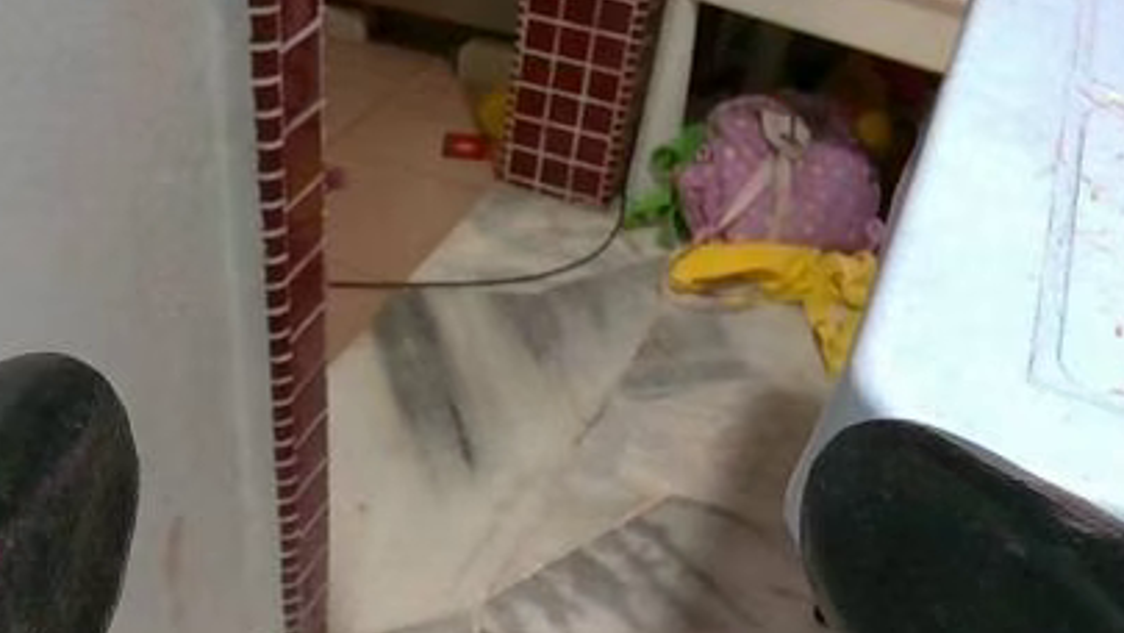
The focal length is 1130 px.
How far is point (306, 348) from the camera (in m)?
0.773
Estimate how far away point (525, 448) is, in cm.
123.5
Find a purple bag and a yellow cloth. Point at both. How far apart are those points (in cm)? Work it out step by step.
Purple bag: pixel (781, 176), depth ≈ 144.4 cm
Yellow cloth: pixel (825, 281), depth ≈ 144.5 cm
Difference in the image plane ≈ 14.7 cm
Depth difference = 144.5 - 144.4 = 0.1 cm
Total distance = √(difference in the image plane² + depth difference²) = √(14.7² + 0.1²) = 14.7 cm
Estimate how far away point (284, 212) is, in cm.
67.5
